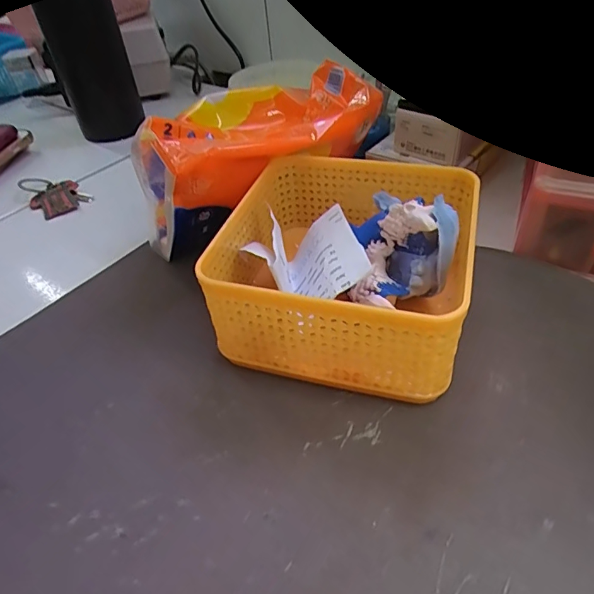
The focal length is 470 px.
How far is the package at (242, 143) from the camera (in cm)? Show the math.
Endpoints: (142, 187), (383, 100)
Physical span ≈ 17.7 cm
Span in the image = √((383 − 142)² + (187 − 100)²) = 256 px
Depth = focal length × physical span ÷ span in the image = 470 × 17.7 ÷ 256 = 32.5 cm
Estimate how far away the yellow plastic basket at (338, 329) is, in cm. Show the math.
Endpoints: (194, 270), (474, 270)
Physical span ≈ 16.2 cm
Span in the image = 474 − 194 = 280 px
Depth = focal length × physical span ÷ span in the image = 470 × 16.2 ÷ 280 = 27.2 cm
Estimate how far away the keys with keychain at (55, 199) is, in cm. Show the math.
Endpoints: (17, 184), (93, 199)
Physical span ≈ 7.1 cm
Span in the image = √((93 − 17)² + (199 − 184)²) = 77 px
Depth = focal length × physical span ÷ span in the image = 470 × 7.1 ÷ 77 = 43.3 cm
